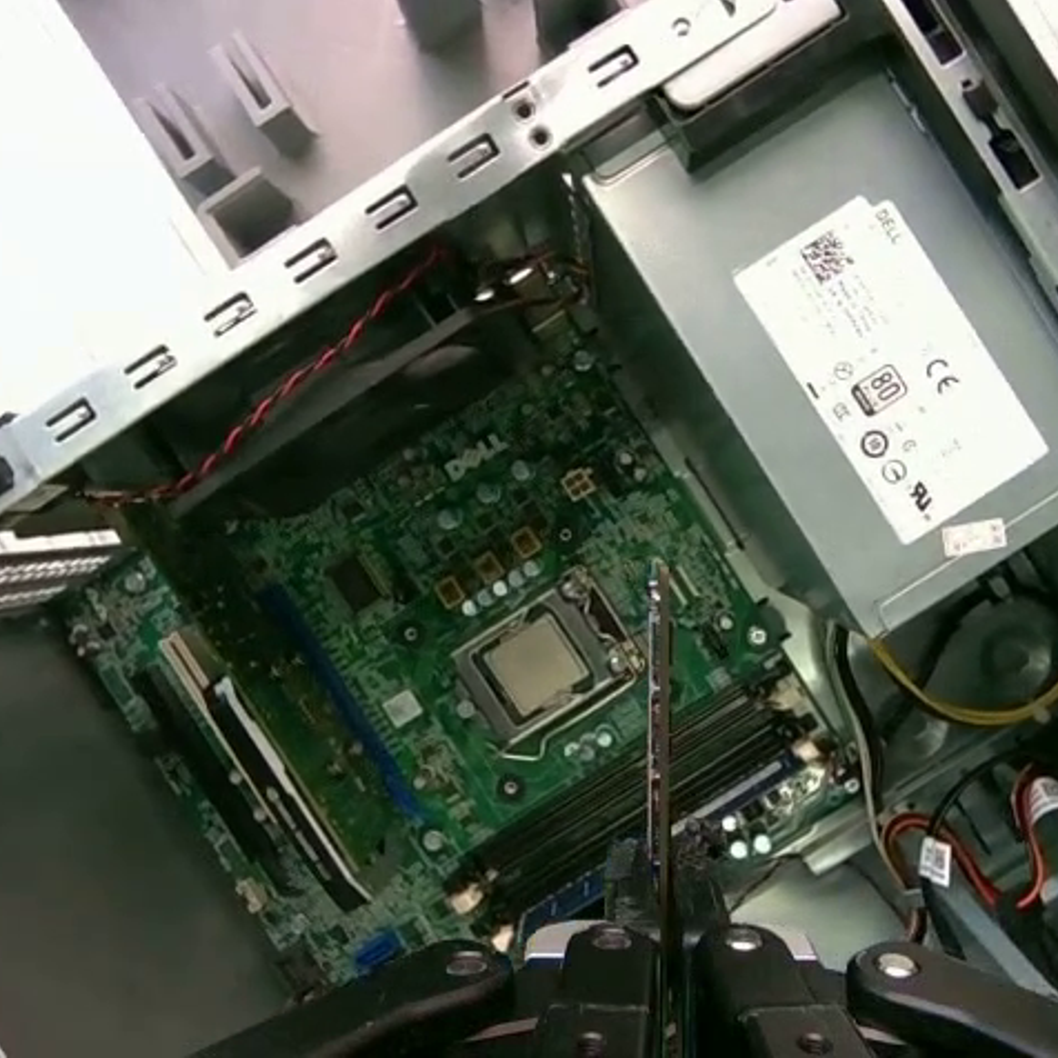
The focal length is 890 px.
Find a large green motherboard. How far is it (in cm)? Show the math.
Pixel: (372, 681)
Edge pixels: (178, 792), (720, 555)
Size in the image = √((720 - 178)² + (792 - 555)²) = 592 px
Actual size ≈ 24.3 cm
Depth = focal length × actual size / size in the image = 890 × 24.3 / 592 = 36.5 cm
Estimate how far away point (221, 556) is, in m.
0.330
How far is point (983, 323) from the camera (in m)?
0.213
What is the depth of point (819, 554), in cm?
21.5
